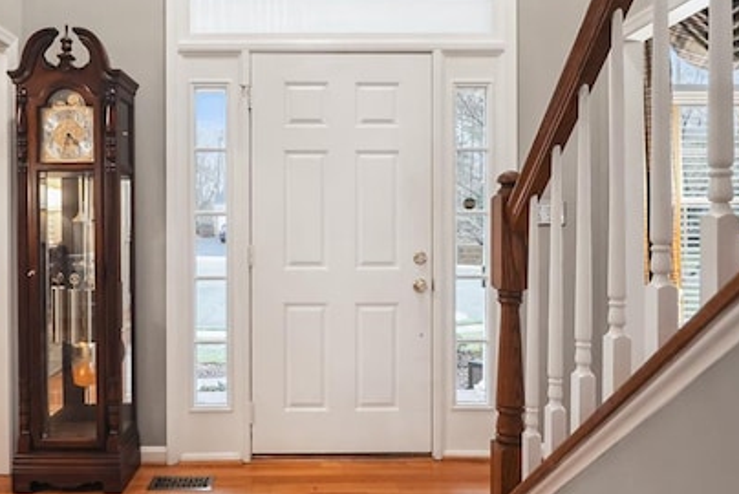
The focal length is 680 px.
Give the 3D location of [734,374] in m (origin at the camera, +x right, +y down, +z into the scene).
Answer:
(0.48, 0.17, 0.96)

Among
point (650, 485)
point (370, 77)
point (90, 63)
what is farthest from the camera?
point (370, 77)

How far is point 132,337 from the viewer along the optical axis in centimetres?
333

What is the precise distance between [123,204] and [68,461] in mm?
1234

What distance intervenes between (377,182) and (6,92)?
6.25 feet

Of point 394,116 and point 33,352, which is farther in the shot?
point 394,116

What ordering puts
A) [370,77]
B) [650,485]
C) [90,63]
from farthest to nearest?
[370,77] > [90,63] > [650,485]

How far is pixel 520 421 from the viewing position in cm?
180

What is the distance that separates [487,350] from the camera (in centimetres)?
366

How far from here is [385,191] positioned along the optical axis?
3.57 metres

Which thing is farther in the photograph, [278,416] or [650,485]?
[278,416]

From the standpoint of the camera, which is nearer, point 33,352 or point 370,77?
point 33,352

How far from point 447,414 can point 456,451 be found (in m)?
0.20

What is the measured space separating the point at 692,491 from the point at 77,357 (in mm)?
2751

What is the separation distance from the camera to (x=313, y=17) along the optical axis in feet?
11.7

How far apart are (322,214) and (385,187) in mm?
352

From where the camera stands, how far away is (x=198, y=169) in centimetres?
348

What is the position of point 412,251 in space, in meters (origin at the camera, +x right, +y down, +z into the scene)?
(0.21, 0.02, 3.58)

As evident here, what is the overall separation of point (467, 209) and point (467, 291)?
0.43 metres

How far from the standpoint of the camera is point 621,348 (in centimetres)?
128

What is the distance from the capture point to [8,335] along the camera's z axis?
3203mm

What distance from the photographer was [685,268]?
421 centimetres

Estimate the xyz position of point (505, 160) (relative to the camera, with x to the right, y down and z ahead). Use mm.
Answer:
(690, -446, 3614)
